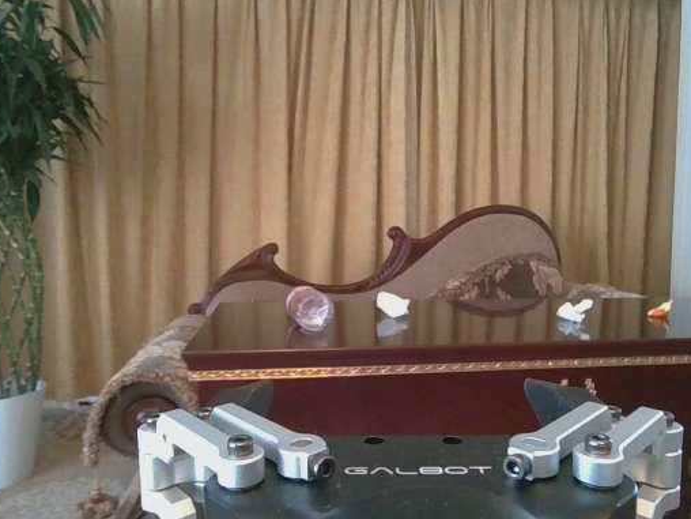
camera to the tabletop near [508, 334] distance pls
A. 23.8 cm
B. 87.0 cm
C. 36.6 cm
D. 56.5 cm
B. 87.0 cm
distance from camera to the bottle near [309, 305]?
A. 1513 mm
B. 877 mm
B. 877 mm
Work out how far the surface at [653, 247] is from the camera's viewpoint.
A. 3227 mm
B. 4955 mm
A. 3227 mm
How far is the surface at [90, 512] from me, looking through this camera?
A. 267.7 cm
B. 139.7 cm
B. 139.7 cm
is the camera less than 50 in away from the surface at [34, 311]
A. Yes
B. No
B. No
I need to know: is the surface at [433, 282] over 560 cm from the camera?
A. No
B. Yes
A. No
